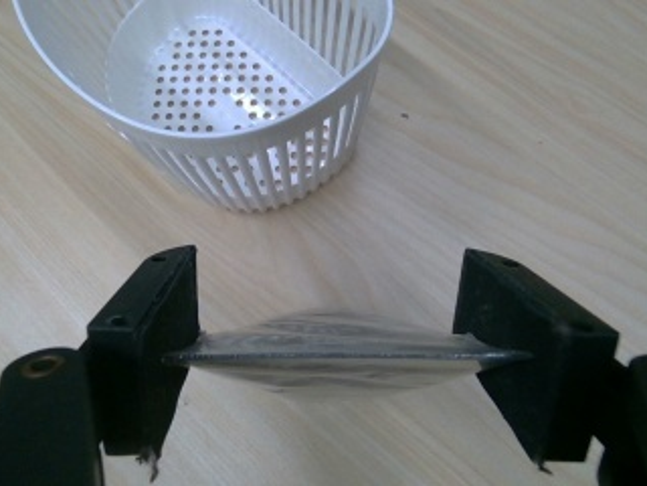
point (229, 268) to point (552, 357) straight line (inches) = 7
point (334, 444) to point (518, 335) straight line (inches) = 6
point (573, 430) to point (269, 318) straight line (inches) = 7
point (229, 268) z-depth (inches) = 9
